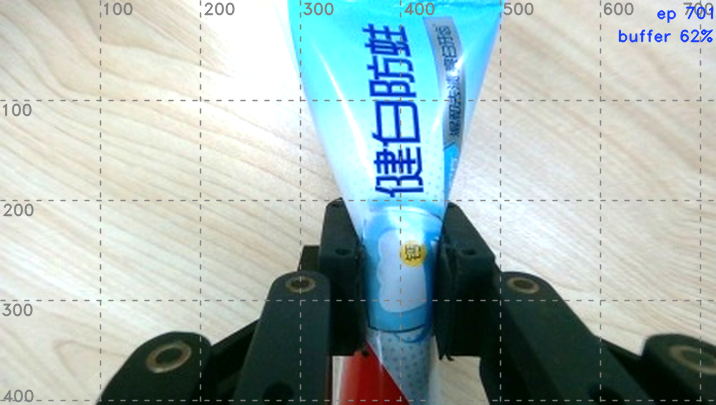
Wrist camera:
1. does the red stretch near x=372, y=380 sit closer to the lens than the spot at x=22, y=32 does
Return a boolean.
True
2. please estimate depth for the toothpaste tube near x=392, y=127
About 81 millimeters.
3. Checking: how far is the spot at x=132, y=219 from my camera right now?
About 150 millimeters.
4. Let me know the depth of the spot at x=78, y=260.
About 150 millimeters.
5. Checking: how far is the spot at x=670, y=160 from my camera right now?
About 140 millimeters.
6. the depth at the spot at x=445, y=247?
About 81 millimeters.
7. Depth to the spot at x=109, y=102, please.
About 152 millimeters.
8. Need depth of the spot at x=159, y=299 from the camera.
About 148 millimeters.
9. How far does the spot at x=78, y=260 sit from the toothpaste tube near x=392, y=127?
About 146 millimeters.
